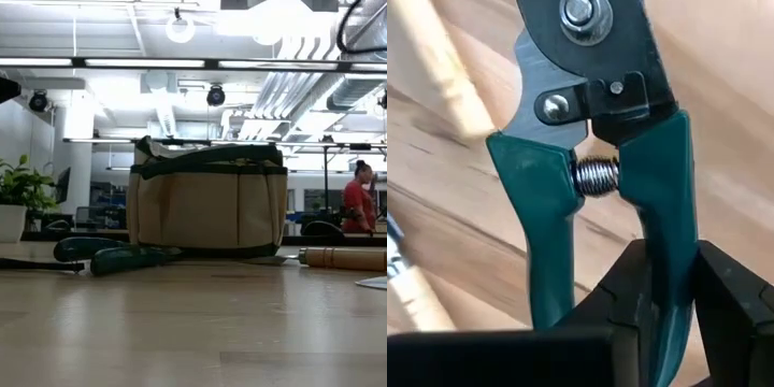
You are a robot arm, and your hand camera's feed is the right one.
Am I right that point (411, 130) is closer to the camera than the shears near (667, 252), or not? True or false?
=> False.
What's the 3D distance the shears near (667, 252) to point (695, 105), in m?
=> 0.108
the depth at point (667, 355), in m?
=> 0.103
